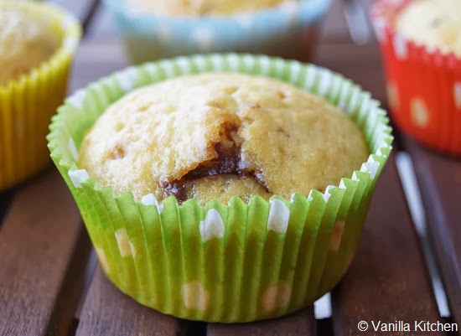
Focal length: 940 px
Verify: width of the green polka dot cupcake liner at (219,232) > 0.02 meters? (yes/no) yes
Roughly how long would you say the baked muffin top at (222,141) is? Give it in m. approximately 0.059 meters
Not the pixel distance, the real one: how far is the green polka dot cupcake liner at (219,232) from the baked muffin top at (222,141)? Give it in m. approximately 0.021 meters
What is the depth value of the green polka dot cupcake liner at (219,232)? Give it in m. approximately 0.182 meters
Is the breadth of the muffin at (221,182) smaller than 0.05 meters? (yes/no) no
